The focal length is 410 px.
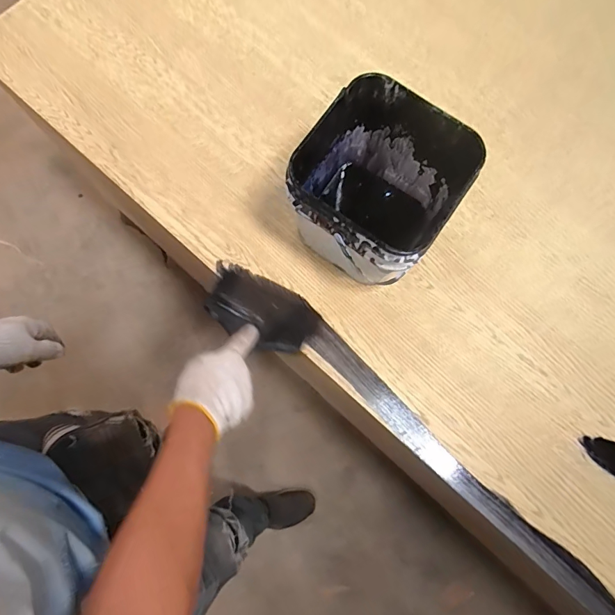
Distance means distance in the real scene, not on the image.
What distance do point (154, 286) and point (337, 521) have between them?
2.997 ft

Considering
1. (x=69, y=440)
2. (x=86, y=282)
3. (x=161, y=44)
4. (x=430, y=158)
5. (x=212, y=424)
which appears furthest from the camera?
(x=86, y=282)

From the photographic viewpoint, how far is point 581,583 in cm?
58.4

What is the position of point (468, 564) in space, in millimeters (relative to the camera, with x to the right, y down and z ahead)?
(453, 724, 1162)

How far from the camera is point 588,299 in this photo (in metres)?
0.687

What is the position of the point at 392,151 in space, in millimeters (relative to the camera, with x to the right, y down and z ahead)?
(132, -243, 642)

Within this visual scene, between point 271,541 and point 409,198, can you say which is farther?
point 271,541

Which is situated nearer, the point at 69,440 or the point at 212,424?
the point at 212,424

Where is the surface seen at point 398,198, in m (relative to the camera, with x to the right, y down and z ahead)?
(0.154, -0.183, 0.695)

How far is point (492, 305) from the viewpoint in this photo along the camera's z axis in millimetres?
685

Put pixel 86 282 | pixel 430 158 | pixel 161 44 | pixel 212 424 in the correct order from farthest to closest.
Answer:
pixel 86 282, pixel 161 44, pixel 430 158, pixel 212 424

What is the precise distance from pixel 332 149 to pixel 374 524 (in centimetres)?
107.7

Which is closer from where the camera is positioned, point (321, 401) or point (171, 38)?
point (171, 38)

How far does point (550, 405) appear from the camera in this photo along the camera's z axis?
2.119 ft

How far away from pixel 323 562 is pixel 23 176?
1.555 m

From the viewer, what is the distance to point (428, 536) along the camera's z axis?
47.04 inches

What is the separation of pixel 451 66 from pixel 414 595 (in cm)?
133.4

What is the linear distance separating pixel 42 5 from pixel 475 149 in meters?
0.825

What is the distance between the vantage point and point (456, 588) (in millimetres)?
1156

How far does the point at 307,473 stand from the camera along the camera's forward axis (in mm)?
1236

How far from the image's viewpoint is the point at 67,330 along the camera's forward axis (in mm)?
1289

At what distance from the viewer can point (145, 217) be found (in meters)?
1.290

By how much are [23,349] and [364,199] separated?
0.557 metres
